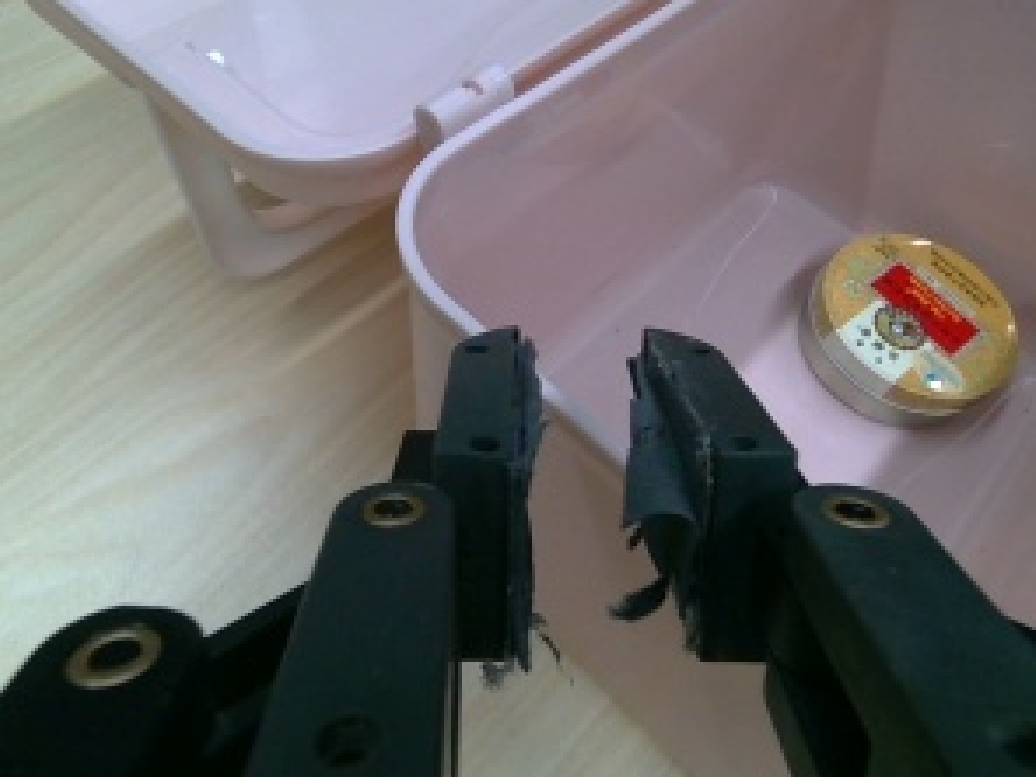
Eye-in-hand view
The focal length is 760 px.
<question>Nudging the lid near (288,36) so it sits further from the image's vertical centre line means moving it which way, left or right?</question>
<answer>left</answer>
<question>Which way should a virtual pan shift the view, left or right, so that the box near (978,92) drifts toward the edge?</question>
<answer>left</answer>
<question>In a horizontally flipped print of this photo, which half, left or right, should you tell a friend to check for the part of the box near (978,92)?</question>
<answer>left</answer>
